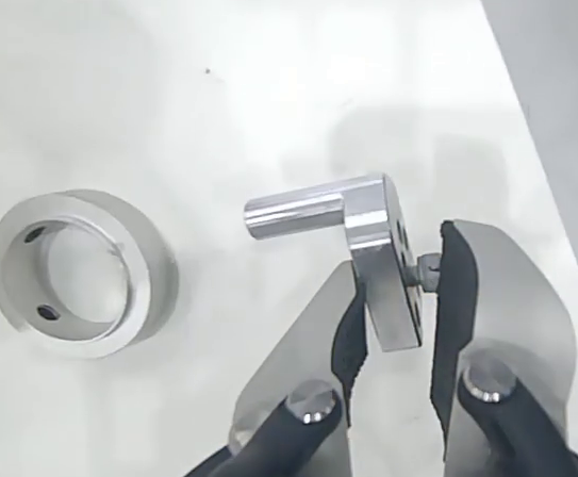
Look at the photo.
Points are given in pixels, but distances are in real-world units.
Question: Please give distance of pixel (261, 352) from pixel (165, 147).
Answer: 2.7 in

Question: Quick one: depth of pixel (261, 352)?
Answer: 6.7 in

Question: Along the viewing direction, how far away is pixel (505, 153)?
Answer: 5.5 in

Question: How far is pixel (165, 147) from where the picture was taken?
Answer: 6.4 in

